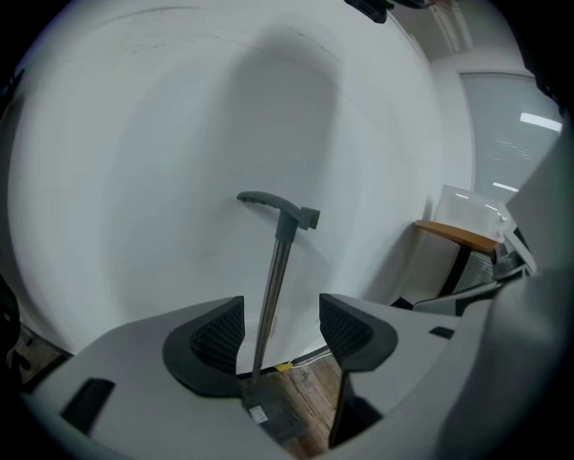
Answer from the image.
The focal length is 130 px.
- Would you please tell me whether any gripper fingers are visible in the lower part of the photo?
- Yes, two are visible.
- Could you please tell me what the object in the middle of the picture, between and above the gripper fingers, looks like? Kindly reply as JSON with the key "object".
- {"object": "a hammer-like tool standing upright"}
- Along the viewing direction, how far away is point (196,178)? Reply in plain English.
- Its depth is about 15.6 cm.
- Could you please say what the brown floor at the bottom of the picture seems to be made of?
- Wood or wood-look planks
- Is the metal shaft at (273,269) nearer the camera than point (228,287), or is it the reverse? Reply in plain English.
- The metal shaft at (273,269), by the look of it.
